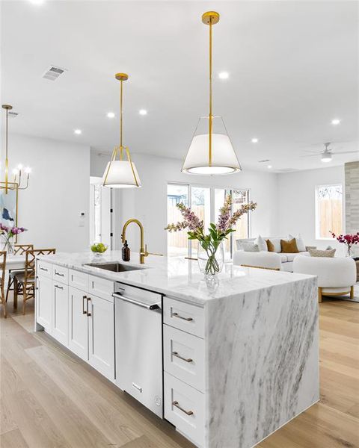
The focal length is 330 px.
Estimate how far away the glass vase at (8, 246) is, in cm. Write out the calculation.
Edges: (11, 237), (11, 254)
True span ≈ 26.8 cm
Span in the image = 254 - 237 = 17 px
Depth = focal length × true span / span in the image = 330 × 26.8 / 17 = 520.2 cm
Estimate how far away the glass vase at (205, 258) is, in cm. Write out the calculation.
Edges: (220, 242), (220, 272)
True span ≈ 19.5 cm
Span in the image = 272 - 242 = 30 px
Depth = focal length × true span / span in the image = 330 × 19.5 / 30 = 214.5 cm
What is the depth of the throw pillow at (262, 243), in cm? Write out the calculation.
Edges: (259, 235), (263, 251)
True span ≈ 35.8 cm
Span in the image = √((263 - 259)² + (251 - 235)²) = 16 px
Depth = focal length × true span / span in the image = 330 × 35.8 / 16 = 738.4 cm
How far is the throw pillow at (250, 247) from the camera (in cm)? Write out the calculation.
Edges: (242, 247), (258, 247)
True span ≈ 32.2 cm
Span in the image = 258 - 242 = 16 px
Depth = focal length × true span / span in the image = 330 × 32.2 / 16 = 664.1 cm
